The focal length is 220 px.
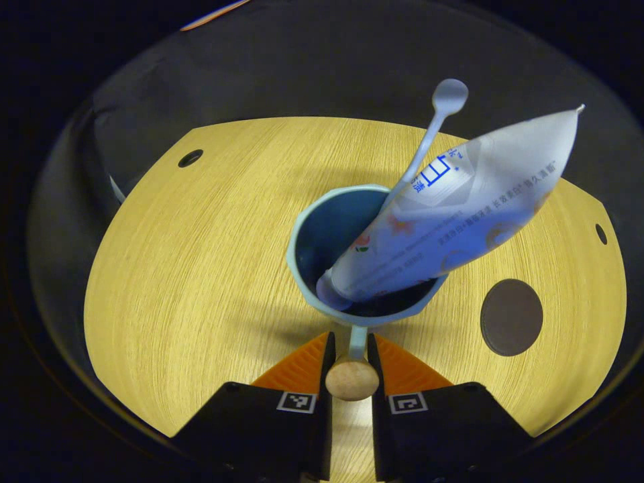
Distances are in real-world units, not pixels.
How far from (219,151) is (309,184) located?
0.717ft

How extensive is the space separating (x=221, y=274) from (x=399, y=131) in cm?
35.6

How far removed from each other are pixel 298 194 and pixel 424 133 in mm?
258

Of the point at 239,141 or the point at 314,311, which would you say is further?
the point at 239,141

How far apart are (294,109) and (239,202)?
251 millimetres

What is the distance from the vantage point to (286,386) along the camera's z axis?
0.249 feet

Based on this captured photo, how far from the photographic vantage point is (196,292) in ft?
0.660

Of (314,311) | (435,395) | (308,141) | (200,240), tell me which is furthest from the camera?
(308,141)

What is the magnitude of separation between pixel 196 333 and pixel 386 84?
0.453 m

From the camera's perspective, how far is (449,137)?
0.935 ft

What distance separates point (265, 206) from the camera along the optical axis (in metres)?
0.247

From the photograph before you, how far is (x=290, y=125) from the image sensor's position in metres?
0.344

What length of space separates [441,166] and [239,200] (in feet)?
0.808

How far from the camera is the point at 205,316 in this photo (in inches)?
7.34

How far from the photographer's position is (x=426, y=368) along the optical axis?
0.272 ft

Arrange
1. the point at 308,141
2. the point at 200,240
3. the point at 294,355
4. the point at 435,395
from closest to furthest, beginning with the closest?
the point at 435,395
the point at 294,355
the point at 200,240
the point at 308,141

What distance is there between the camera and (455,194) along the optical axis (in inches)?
2.38

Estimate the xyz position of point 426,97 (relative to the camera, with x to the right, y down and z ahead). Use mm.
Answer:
(156, -266, 238)

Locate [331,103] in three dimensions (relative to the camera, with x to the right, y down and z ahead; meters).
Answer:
(0.006, -0.280, 0.311)

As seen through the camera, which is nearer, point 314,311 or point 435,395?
point 435,395

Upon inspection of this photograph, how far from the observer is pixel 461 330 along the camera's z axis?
0.475 ft

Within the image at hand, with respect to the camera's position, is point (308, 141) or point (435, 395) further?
point (308, 141)

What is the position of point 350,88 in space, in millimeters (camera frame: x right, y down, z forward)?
(35, -287, 268)
